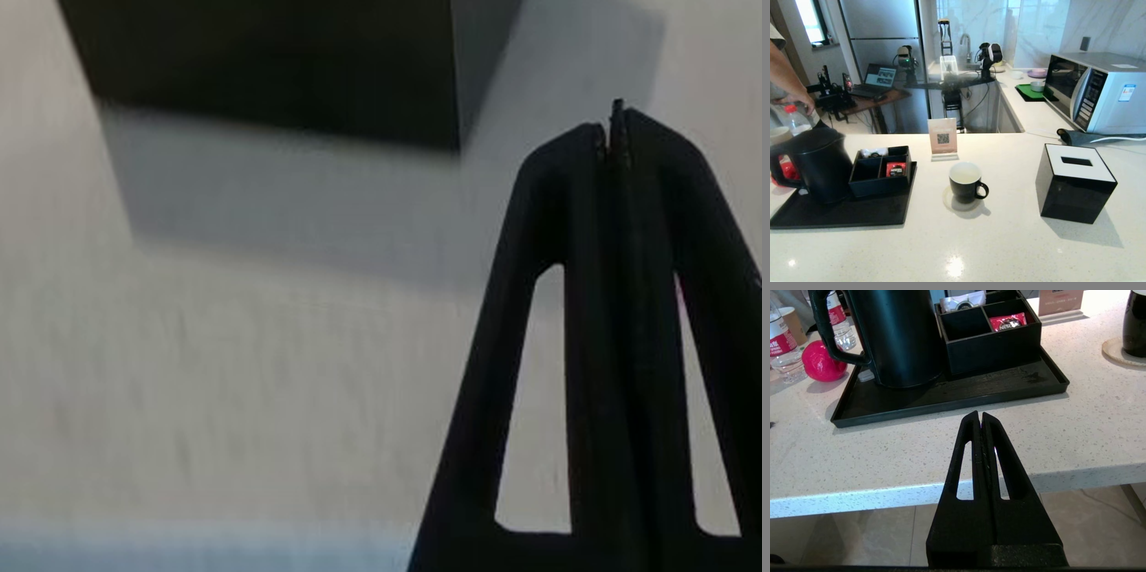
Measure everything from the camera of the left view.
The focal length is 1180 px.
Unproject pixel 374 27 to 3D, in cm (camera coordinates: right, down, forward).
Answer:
(-0.1, -7.5, 34.1)

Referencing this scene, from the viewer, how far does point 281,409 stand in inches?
12.37

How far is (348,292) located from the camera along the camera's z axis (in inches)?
13.26

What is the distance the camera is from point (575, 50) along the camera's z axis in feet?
1.29

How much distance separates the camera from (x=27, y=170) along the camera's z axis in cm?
38.1

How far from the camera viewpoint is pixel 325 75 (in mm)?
361

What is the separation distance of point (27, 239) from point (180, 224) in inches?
1.78

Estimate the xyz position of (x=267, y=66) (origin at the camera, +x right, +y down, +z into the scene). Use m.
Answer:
(-0.033, -0.068, 0.365)

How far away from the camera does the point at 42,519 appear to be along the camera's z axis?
11.92 inches

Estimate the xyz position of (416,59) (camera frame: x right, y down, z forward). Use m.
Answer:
(0.011, -0.067, 0.346)

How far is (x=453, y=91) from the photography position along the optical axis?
1.151 ft

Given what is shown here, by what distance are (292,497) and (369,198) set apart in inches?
3.94

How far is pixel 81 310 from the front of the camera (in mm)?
342

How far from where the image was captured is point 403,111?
0.36 metres
